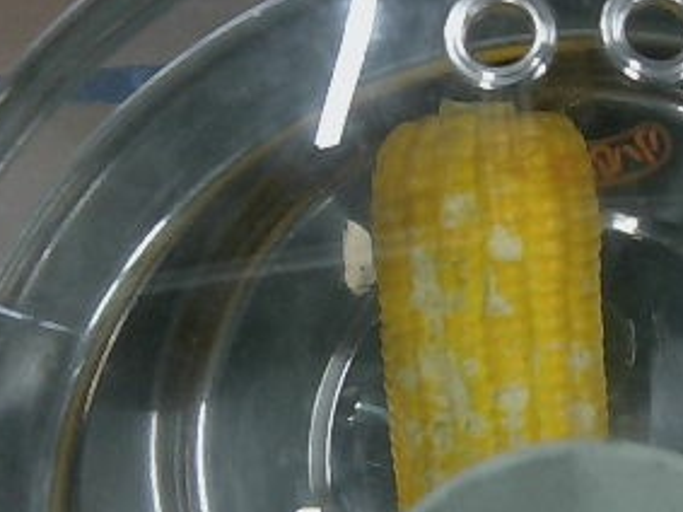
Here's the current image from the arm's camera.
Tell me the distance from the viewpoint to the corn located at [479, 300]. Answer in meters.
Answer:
0.223 m
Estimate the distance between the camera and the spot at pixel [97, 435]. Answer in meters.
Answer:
0.231 m
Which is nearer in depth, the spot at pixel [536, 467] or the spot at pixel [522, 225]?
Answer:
the spot at pixel [536, 467]
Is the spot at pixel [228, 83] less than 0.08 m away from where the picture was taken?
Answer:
no
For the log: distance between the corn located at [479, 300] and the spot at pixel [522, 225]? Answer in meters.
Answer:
0.017 m
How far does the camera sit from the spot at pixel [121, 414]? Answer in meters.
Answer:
0.236 m
